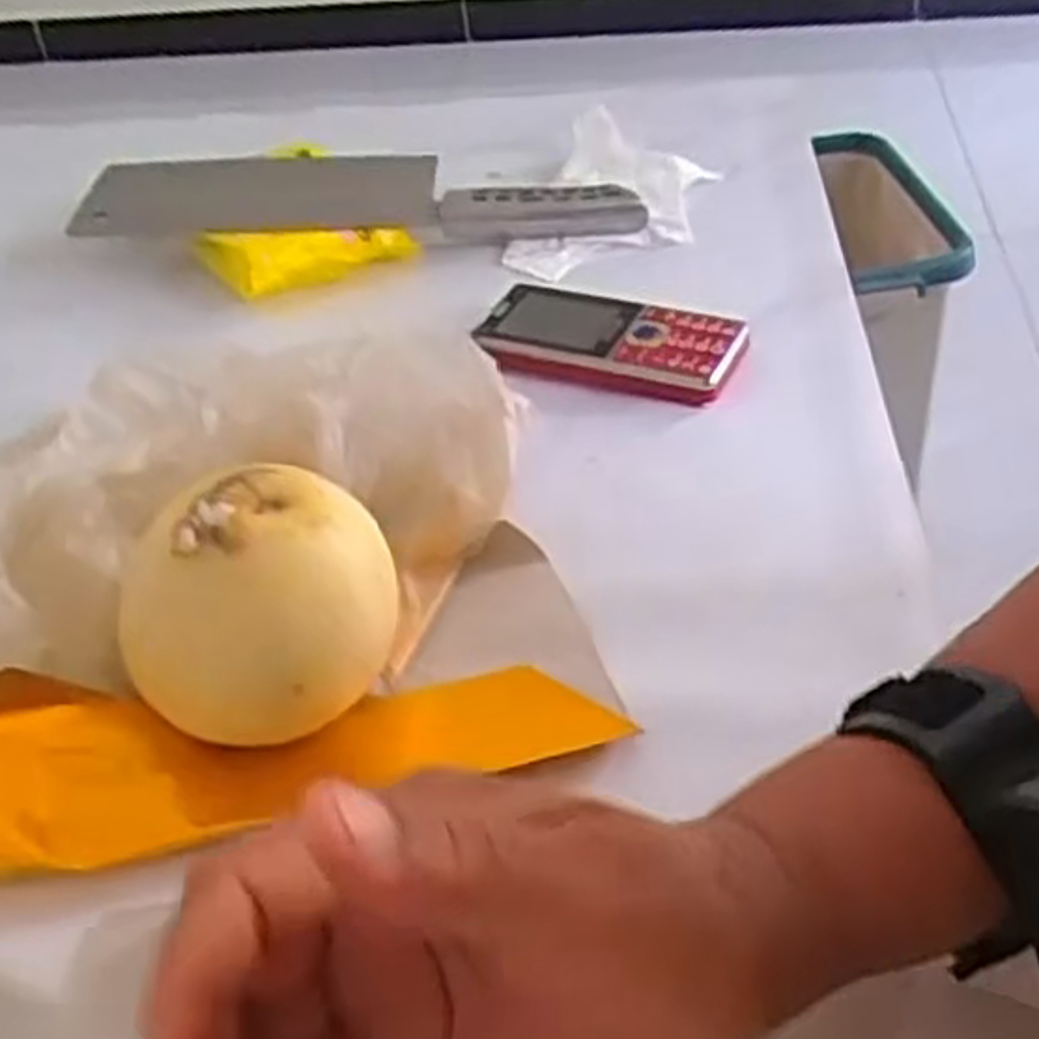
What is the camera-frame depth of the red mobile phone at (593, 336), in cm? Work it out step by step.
Opposite edges: (479, 322), (736, 367)
Physical size across the line of sight ≈ 11.6 cm
Apparent size = √((736 - 479)² + (367 - 322)²) = 261 px
Focal length ≈ 1220 px
Distance from the camera = focal length · physical size / apparent size = 1220 · 11.6 / 261 = 54.2 cm
